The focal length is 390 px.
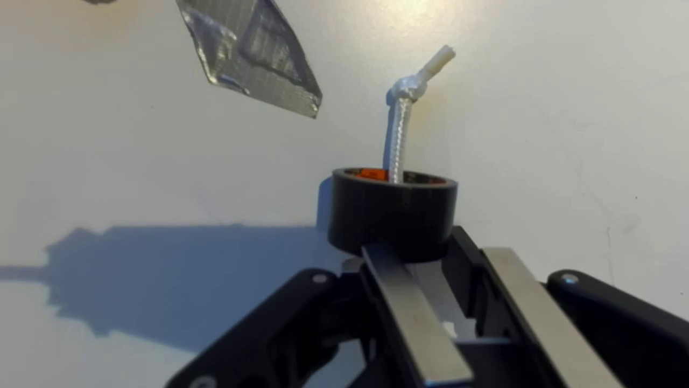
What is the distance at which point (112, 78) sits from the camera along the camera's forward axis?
0.16 metres

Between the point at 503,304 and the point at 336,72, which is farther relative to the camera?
the point at 336,72

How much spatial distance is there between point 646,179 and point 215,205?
0.18 metres

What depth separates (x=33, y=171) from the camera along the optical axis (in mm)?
164

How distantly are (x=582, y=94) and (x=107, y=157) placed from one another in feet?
0.65

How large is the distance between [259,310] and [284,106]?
0.09 meters

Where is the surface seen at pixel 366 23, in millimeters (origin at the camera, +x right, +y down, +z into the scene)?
(8, -68, 155)

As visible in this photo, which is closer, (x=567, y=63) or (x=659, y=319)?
(x=659, y=319)

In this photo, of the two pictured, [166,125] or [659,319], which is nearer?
[659,319]

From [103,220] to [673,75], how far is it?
0.801ft

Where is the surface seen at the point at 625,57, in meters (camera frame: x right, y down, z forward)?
(0.113, -0.056, 0.160)

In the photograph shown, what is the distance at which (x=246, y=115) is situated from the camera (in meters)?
0.16

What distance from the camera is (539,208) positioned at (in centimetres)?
17.1

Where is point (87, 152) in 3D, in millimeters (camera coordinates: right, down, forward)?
(-106, -18, 163)

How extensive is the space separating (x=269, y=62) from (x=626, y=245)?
0.17m

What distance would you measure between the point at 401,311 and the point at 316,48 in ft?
0.36

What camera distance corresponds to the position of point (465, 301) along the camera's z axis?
0.13 meters

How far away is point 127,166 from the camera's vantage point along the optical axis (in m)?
0.16

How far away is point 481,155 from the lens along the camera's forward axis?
0.17 m

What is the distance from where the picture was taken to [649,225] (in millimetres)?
173

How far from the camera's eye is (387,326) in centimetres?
9.0
